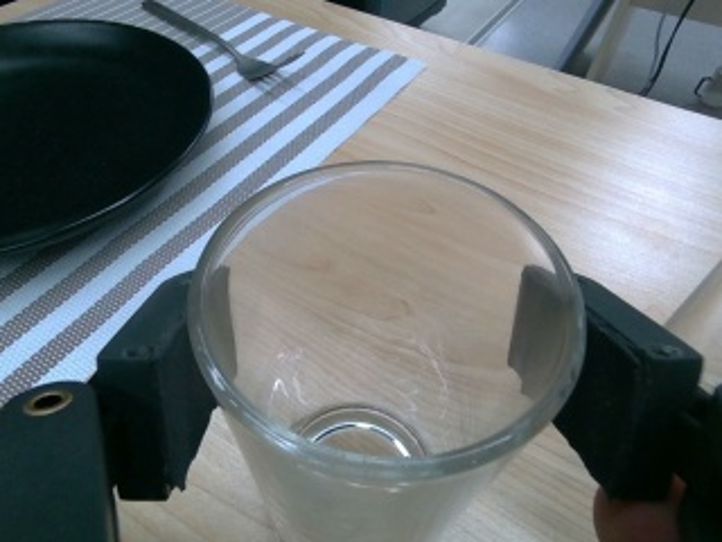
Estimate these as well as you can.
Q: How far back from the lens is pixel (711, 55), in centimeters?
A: approximately 182.2 cm
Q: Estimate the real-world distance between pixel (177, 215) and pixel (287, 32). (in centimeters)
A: approximately 20.7 cm
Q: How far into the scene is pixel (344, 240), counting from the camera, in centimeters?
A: approximately 11.2 cm
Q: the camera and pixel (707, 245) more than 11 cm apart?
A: yep
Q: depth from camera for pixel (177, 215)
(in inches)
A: approximately 9.4 in
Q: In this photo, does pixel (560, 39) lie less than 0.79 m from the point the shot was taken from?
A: nope
